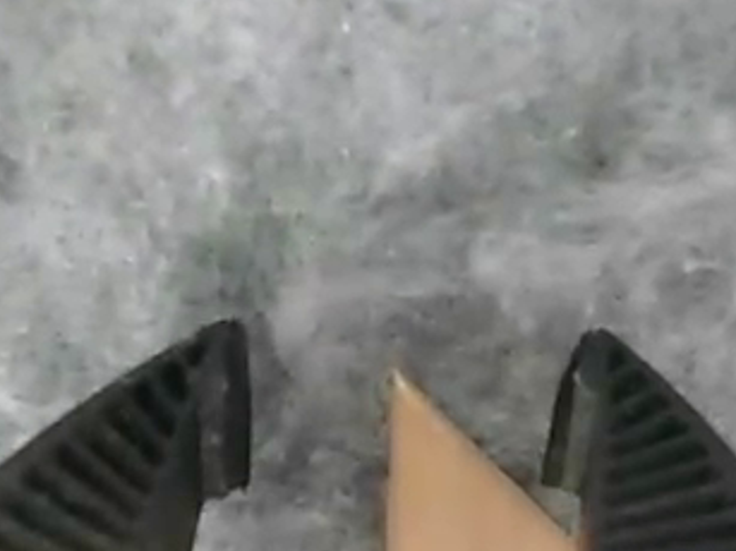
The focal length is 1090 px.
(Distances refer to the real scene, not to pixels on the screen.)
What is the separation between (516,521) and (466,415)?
0.044 ft

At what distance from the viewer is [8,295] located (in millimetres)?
119

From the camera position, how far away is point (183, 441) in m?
0.106

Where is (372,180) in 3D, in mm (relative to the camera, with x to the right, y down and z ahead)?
(1, -11, 122)

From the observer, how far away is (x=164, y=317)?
123 millimetres

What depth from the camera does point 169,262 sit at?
4.76 inches

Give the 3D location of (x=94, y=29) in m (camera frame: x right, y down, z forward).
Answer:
(-0.029, -0.026, 0.112)

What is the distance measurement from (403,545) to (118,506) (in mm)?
45

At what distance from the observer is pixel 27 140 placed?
114mm

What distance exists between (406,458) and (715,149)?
0.050 m

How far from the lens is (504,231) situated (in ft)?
0.415

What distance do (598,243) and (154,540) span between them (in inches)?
2.42

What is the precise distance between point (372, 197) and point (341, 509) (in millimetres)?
38

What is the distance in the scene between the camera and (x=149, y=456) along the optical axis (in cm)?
10.3

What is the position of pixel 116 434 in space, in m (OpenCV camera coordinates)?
(-0.024, 0.015, 0.103)

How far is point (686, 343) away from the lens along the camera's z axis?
13.4 cm

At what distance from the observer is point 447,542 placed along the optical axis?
0.131m
